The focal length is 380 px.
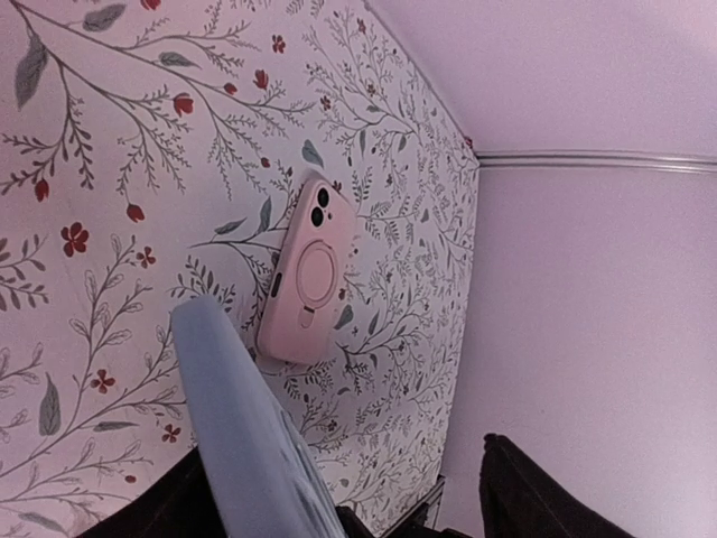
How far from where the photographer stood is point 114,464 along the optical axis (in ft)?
0.576

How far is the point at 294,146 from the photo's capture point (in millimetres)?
296

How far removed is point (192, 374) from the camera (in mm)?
69

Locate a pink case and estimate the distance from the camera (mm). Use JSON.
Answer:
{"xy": [305, 274], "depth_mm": 303}

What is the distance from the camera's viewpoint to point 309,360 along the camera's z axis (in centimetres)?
31.8

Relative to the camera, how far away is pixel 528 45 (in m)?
0.423

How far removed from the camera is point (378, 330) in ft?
1.438

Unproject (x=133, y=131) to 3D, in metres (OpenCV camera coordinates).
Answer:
(-0.125, -0.074, 0.182)

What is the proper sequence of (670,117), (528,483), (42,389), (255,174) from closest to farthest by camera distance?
(528,483) < (42,389) < (255,174) < (670,117)

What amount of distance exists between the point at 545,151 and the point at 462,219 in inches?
10.54

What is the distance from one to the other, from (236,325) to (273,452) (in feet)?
0.695

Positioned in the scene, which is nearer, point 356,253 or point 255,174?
point 255,174

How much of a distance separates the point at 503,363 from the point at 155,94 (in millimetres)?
757

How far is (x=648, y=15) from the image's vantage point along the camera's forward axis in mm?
292

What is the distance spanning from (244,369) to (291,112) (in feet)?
0.861

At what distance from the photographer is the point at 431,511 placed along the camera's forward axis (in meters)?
0.704

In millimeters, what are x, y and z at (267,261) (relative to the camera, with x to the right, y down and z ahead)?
(-66, -2, 283)

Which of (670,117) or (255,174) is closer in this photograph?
(255,174)
